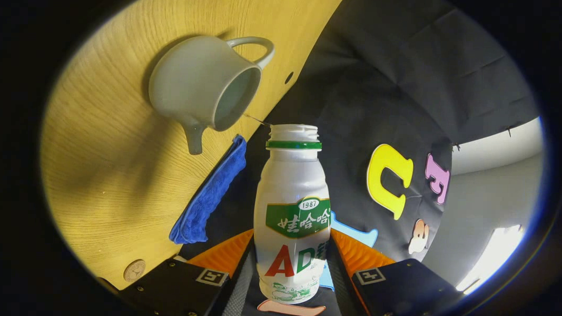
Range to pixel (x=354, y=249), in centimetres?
9.3 centimetres.
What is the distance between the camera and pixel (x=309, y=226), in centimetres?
9.7 centimetres.
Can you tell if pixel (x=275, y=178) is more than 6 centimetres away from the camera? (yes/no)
Yes.
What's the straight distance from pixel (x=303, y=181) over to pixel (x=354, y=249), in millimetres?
67 millimetres.
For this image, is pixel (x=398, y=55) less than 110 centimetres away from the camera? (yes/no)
Yes.
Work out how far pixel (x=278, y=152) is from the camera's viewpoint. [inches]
4.1 inches.
